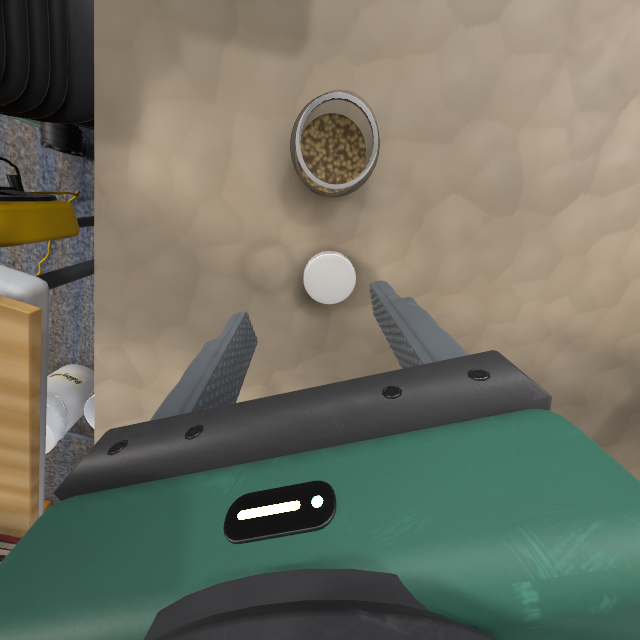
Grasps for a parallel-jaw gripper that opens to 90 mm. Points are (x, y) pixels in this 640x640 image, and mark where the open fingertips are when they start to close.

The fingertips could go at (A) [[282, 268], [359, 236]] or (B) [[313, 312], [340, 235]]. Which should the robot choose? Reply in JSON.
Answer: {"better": "B", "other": "slips"}

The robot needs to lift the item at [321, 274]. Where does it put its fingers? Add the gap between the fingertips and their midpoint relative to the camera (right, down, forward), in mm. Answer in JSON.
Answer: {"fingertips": [[293, 283], [364, 269]], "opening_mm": 74, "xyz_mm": [9, -45, 288]}

